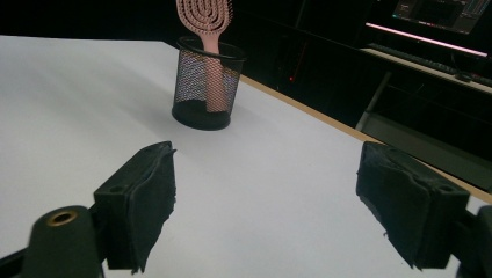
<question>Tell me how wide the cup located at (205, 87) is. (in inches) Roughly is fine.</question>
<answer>3 in.</answer>
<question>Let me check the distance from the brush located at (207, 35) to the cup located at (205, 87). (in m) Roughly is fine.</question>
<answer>0.08 m.</answer>
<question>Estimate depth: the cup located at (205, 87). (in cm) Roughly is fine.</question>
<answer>30 cm.</answer>
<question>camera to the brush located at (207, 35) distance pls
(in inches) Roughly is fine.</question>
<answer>13 in.</answer>
